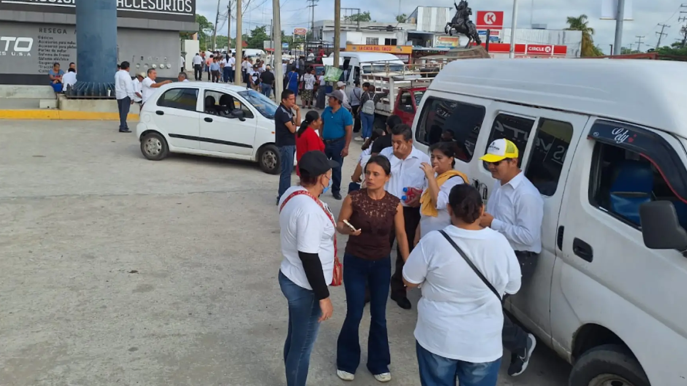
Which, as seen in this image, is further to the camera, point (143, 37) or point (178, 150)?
point (143, 37)

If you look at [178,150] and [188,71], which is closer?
[178,150]

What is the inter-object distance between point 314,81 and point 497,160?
22.2 meters

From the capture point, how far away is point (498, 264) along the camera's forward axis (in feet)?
10.4

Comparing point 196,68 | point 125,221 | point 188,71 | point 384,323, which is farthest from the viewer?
point 188,71

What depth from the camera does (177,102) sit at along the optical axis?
12106mm

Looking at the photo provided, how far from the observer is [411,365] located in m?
4.80

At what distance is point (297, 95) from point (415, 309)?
2387 centimetres

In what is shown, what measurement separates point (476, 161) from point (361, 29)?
53.0 meters

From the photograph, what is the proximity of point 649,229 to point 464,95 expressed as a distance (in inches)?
128

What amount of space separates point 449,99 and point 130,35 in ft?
81.2

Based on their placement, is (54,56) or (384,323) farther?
(54,56)

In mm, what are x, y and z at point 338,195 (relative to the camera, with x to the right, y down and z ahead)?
(-76, 44, 10204)

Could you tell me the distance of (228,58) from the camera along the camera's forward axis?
34.6 m

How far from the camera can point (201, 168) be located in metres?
12.3

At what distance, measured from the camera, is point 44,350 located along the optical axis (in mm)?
4713

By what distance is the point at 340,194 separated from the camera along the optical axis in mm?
10392

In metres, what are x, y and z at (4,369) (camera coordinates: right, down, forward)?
(-2.35, 1.23, 4.41)

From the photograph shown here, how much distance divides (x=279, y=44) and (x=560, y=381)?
16686 millimetres

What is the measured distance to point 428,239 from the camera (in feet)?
10.8

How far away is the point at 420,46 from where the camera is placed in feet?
185

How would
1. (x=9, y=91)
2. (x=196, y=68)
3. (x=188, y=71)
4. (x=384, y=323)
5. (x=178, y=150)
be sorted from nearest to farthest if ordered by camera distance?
(x=384, y=323) → (x=178, y=150) → (x=9, y=91) → (x=196, y=68) → (x=188, y=71)

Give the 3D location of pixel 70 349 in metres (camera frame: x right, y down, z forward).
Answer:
(-2.03, 1.17, 4.75)
